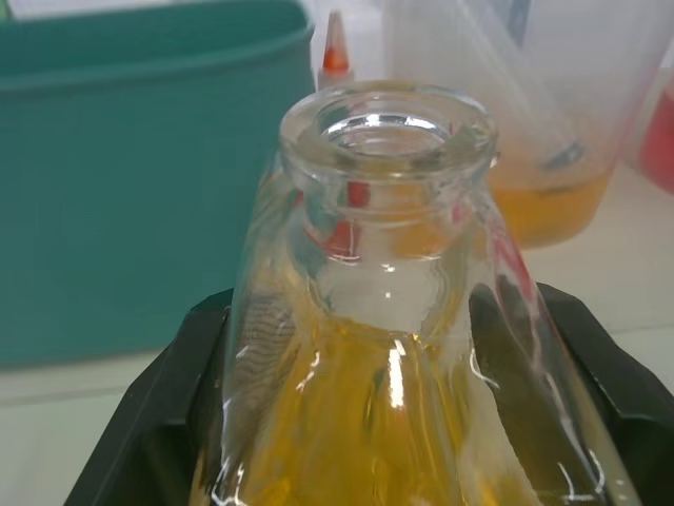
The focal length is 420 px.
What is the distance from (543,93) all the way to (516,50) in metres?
0.030

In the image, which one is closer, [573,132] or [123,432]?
[123,432]

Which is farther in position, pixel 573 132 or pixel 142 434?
pixel 573 132

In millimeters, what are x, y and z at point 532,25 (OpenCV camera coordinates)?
(101, -116, 212)

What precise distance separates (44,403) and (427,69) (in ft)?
0.932

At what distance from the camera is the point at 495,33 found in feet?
0.713

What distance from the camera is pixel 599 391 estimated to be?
0.206ft

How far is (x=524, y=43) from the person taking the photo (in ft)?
0.713

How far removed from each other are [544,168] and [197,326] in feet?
0.824

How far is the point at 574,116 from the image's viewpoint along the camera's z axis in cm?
24.4

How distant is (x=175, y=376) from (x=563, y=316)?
2.58 inches

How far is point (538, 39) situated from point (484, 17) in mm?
30

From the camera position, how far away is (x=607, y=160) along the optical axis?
0.279 metres

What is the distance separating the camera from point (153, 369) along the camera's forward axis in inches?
2.52

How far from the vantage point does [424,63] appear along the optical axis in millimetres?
243

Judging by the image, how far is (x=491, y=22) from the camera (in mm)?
215

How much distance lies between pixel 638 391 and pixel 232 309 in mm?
66

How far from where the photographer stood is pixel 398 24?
0.244 m

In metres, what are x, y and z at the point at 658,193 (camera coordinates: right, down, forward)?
(0.263, -0.048, 0.335)

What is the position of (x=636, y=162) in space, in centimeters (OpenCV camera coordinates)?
(26.3, -7.9, 36.1)
